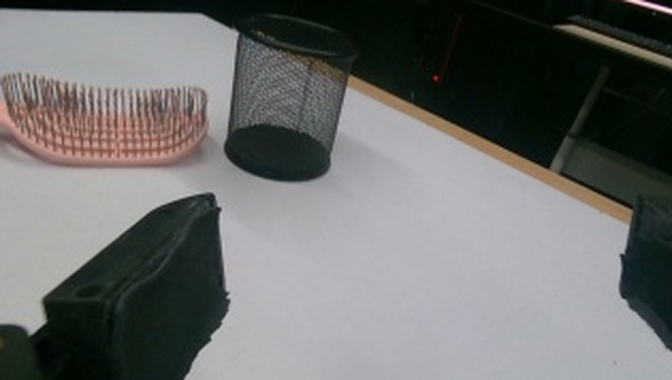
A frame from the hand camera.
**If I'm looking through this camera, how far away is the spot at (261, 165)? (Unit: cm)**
34.0 cm, roughly.

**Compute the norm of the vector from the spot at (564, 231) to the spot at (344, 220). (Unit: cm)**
roughly 19.3 cm

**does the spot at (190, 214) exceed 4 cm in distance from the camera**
Yep.

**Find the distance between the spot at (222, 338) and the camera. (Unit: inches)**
Roughly 8.5 in from the viewpoint.

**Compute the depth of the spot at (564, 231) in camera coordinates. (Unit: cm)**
Its depth is about 37.1 cm.

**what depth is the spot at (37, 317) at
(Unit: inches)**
Approximately 8.2 in.

